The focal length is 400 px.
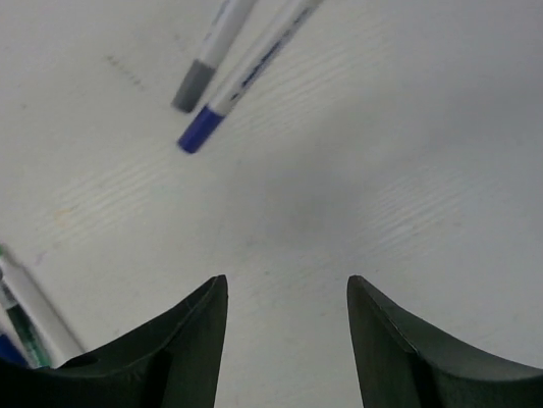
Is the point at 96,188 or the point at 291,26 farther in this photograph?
the point at 96,188

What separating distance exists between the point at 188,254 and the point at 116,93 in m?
0.108

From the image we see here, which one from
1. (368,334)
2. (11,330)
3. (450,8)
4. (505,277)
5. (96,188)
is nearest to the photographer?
(368,334)

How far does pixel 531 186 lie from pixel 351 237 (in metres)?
0.107

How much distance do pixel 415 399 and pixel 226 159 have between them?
0.191 metres

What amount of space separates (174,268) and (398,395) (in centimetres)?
20.4

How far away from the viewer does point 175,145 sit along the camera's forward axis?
0.247 metres

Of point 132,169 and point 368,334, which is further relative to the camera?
point 132,169

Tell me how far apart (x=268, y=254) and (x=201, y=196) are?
0.182 feet

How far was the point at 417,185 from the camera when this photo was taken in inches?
9.10

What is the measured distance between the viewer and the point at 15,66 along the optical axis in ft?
0.822

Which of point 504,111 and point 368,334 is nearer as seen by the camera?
point 368,334

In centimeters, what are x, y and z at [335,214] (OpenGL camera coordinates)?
(3.9, -0.7, -24.2)

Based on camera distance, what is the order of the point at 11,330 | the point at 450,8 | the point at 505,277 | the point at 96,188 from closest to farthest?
the point at 450,8
the point at 505,277
the point at 96,188
the point at 11,330

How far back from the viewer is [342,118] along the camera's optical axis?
230mm

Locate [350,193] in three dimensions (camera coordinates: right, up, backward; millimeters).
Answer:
(48, 6, -238)

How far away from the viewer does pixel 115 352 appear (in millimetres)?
79

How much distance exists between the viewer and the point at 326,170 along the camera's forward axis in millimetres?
237

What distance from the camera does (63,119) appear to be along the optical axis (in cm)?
25.4

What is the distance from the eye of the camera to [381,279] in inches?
9.70

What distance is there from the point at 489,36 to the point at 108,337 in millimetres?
304

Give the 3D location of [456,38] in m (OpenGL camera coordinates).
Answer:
(0.101, 0.090, -0.212)

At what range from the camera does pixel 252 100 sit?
0.235 m
